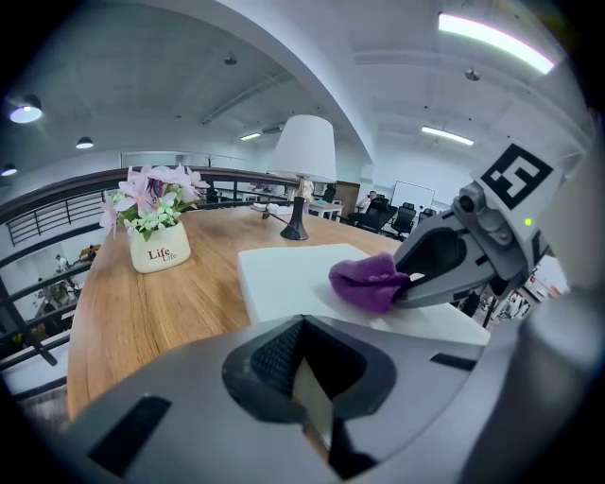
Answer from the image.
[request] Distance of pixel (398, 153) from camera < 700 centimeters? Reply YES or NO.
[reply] YES
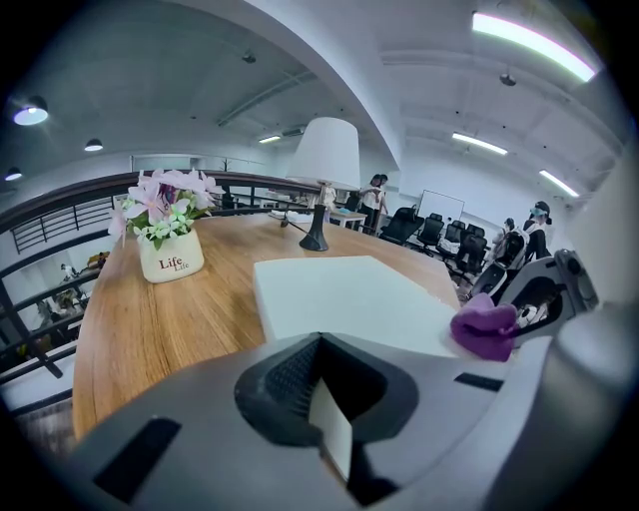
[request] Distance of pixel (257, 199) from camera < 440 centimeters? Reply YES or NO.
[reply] YES
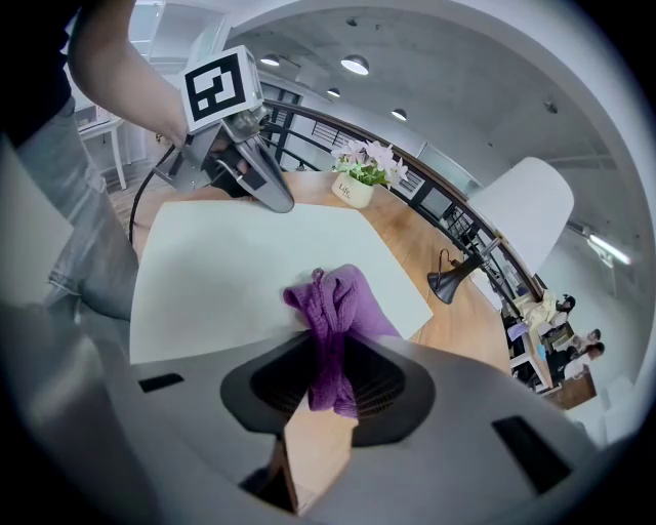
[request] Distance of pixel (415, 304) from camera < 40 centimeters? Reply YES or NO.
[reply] YES
